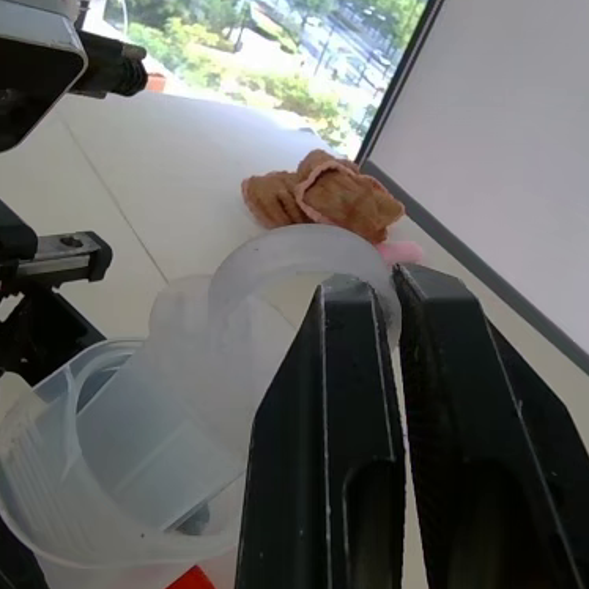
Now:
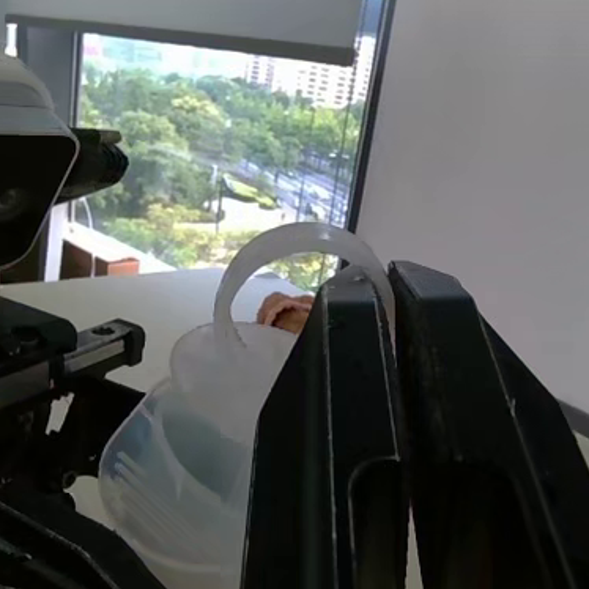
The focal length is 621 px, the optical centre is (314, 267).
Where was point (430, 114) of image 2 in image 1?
[496, 4]
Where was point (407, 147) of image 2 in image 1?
[462, 32]
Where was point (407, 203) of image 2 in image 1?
[446, 89]
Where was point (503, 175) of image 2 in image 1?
[549, 87]
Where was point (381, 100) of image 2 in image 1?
out of view
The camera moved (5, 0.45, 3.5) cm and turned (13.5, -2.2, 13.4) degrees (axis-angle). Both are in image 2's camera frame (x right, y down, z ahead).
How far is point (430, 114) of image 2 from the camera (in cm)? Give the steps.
Same point in image 1: (496, 4)
Lens distortion: small
Without the rotation = (496, 4) rotated by (-13.5, 2.2, -13.4) degrees = (462, 126)
Parallax in x = 462 - 430 = 32 px
Pixels from centre = 462 - 314 = 148 px
Depth = (focal length × move right - pixels from centre × move ahead) / parallax = (621 × 5 - 148 × 3.5) / 32 = (3105 - 518) / 32 = 2587 / 32 = 80.8 cm
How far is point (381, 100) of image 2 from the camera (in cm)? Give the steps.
Same point in image 1: out of view, so can't triangulate
Estimated depth ≈ 84.6 cm
